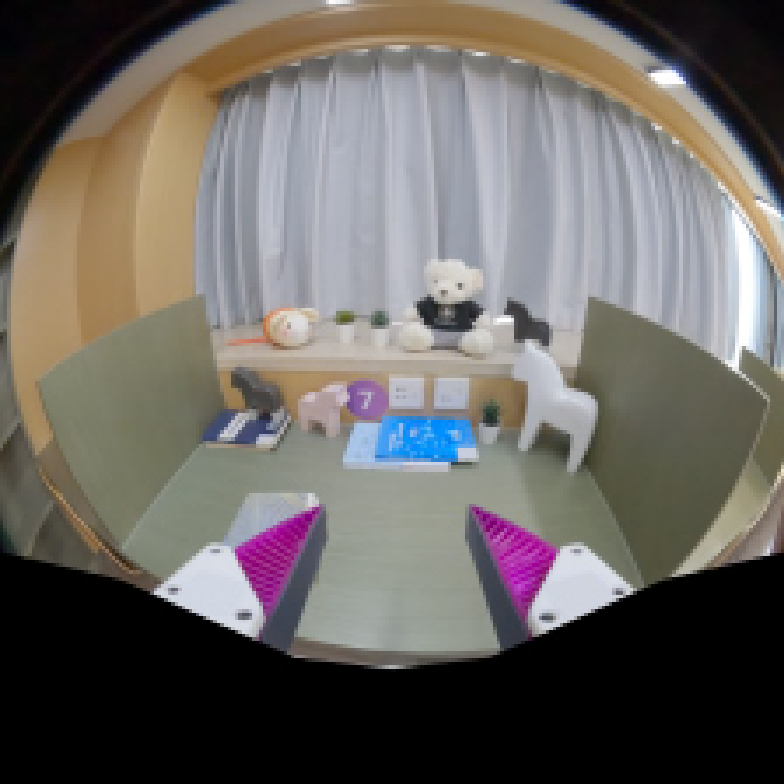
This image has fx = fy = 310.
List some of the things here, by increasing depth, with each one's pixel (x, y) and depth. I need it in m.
- white horse figurine: [551, 400]; 0.623 m
- light blue book: [358, 453]; 0.713 m
- small potted plant: [491, 411]; 0.738 m
- blue book: [407, 439]; 0.739 m
- black horse figurine: [526, 327]; 0.759 m
- pink elephant figurine: [320, 407]; 0.759 m
- dark gray horse figurine: [260, 397]; 0.762 m
- blue book: [229, 428]; 0.767 m
- white teddy bear: [449, 316]; 0.769 m
- orange and white plush toy: [288, 327]; 0.801 m
- small potted plant: [379, 320]; 0.816 m
- small potted plant: [344, 320]; 0.866 m

